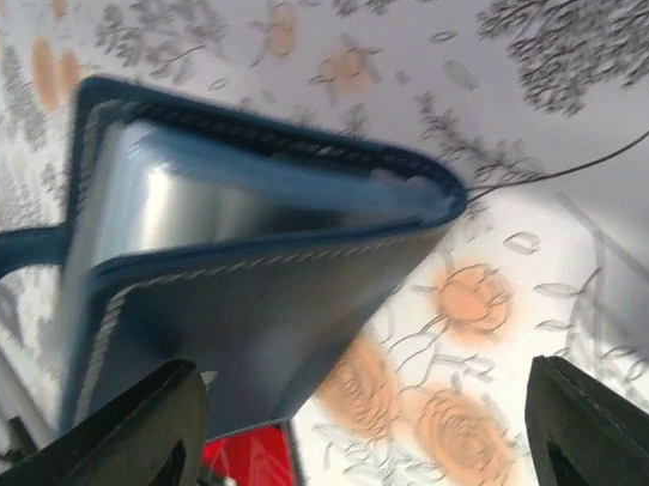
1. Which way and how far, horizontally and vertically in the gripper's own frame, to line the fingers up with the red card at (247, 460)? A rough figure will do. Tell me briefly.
Go 0.05 meters left and 0.12 meters down.
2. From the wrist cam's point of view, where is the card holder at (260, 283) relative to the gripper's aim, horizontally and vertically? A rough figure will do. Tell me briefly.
0.02 meters left and 0.02 meters up, roughly.
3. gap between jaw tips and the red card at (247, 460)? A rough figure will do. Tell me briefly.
Looks like 0.15 meters.
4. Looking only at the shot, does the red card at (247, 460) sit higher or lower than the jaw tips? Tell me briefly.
In the shot, the red card at (247, 460) appears lower than the jaw tips.
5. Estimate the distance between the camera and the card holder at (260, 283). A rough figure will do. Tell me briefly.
It's about 0.09 meters away.
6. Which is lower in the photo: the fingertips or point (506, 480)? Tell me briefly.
In the photo, point (506, 480) appears lower than the fingertips.
